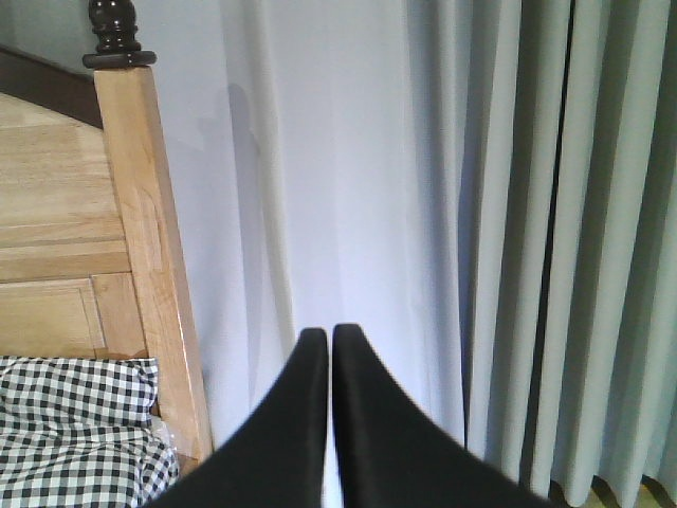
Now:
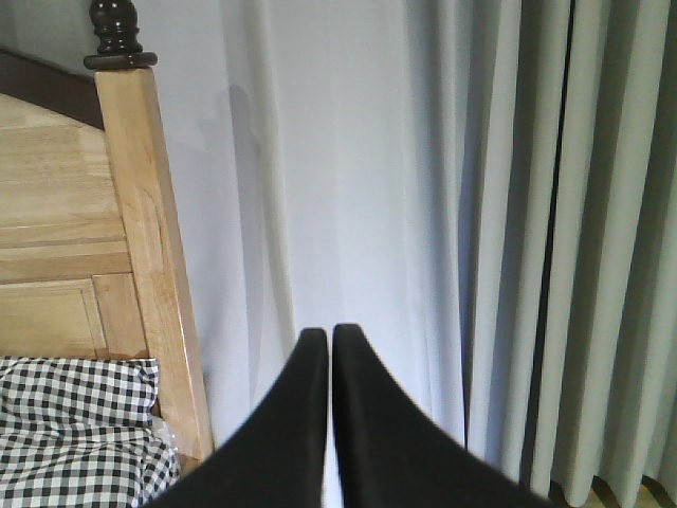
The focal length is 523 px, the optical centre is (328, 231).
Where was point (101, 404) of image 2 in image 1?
[100, 404]
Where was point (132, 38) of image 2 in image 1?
[131, 37]
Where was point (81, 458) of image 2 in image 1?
[80, 458]
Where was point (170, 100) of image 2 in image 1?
[169, 99]
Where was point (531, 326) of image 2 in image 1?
[531, 326]
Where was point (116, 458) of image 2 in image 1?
[115, 458]
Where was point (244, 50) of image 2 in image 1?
[244, 49]
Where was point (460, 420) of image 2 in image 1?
[460, 420]
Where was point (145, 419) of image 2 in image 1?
[144, 419]
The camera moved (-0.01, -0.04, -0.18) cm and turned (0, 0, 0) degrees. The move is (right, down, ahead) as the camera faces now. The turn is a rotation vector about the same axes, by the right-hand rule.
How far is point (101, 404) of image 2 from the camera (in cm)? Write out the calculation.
In image 1: (100, 404)
Lens distortion: small
Corrected for the turn = (100, 404) rotated by (0, 0, 0) degrees = (100, 404)
Shift in x = 100 - 101 = -1 px, too small to triangulate
Estimated depth ~ 80.0 cm
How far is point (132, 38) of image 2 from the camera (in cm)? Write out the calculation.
In image 1: (131, 37)
Lens distortion: small
Corrected for the turn = (131, 37) rotated by (0, 0, 0) degrees = (131, 37)
Shift in x = 131 - 132 = -1 px, too small to triangulate
Estimated depth ~ 70.6 cm
